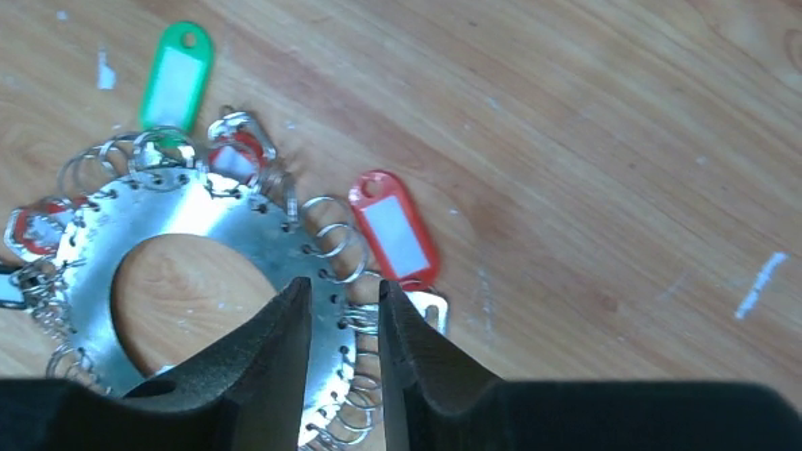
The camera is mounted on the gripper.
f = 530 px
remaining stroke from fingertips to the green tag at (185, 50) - 9.7 centimetres
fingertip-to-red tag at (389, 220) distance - 5.5 centimetres
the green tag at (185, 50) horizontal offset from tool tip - left by 6.2 centimetres
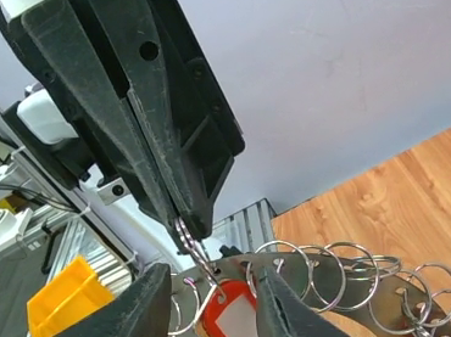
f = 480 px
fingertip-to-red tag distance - 2.1 centimetres
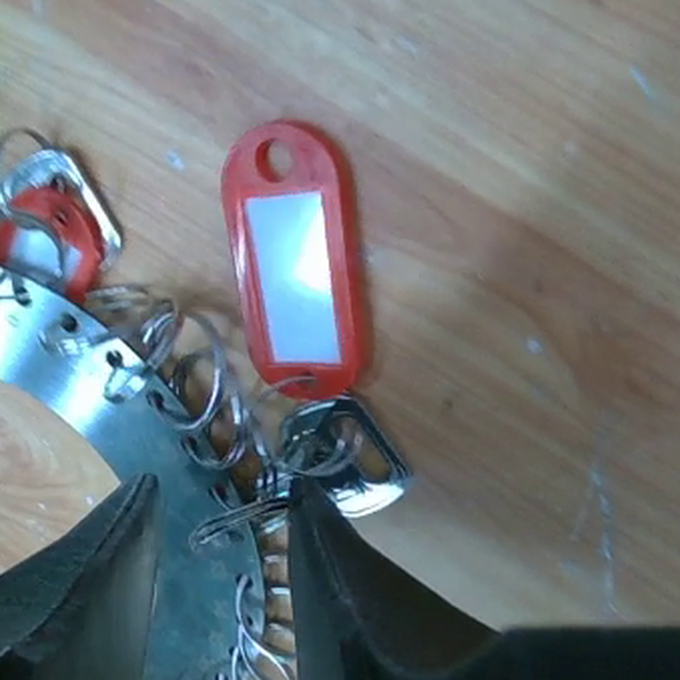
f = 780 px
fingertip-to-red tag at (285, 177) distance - 6.0 centimetres
